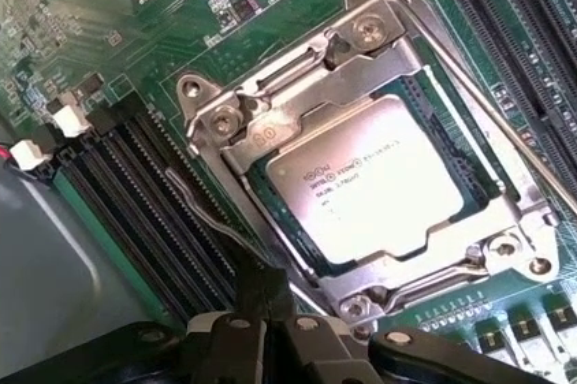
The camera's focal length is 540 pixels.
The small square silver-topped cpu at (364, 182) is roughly 0.042 m across.
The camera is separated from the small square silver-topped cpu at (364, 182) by 0.147 m.
